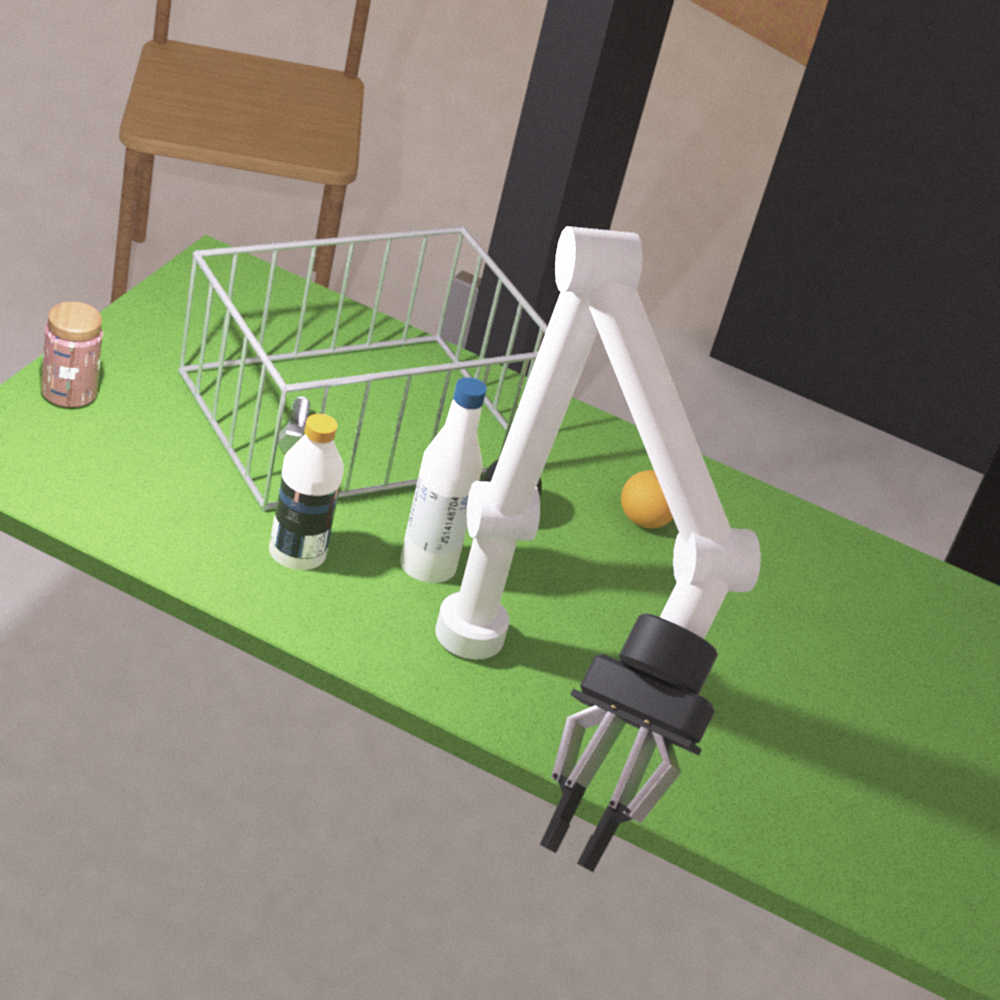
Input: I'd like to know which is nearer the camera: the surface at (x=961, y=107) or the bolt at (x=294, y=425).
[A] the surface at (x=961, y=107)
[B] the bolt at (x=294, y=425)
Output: B
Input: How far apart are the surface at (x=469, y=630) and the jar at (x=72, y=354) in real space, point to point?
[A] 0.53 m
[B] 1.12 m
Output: A
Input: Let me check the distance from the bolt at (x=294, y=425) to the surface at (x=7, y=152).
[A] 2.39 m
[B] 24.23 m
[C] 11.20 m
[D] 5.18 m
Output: A
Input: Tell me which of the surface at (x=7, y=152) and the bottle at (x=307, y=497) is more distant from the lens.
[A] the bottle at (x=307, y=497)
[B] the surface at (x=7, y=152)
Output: B
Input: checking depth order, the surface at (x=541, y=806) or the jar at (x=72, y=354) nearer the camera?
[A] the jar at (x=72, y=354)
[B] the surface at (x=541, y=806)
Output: A
